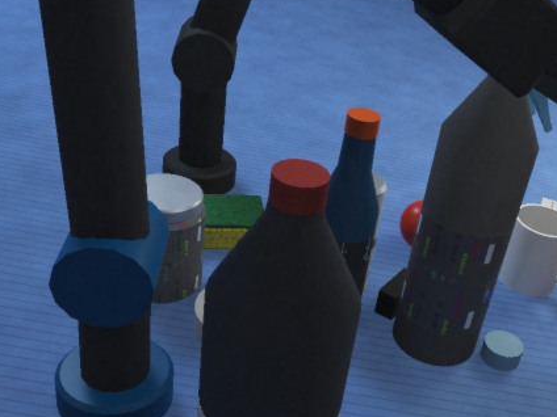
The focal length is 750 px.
Camera distance of pixel (351, 230)? [cm] Format: JSON
=> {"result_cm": 68.0}
depth check: pixel (250, 42) vs pixel (382, 198), which is farther
Format: JSON
=> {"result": "pixel (250, 42)"}
Where along the depth axis is pixel (164, 312), counting from the camera? [cm] Format: JSON
=> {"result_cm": 75.6}
please estimate depth for pixel (464, 249)
[cm] Format: JSON
=> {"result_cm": 65.1}
Quick one: depth of pixel (199, 198)? [cm] Format: JSON
=> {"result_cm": 73.4}
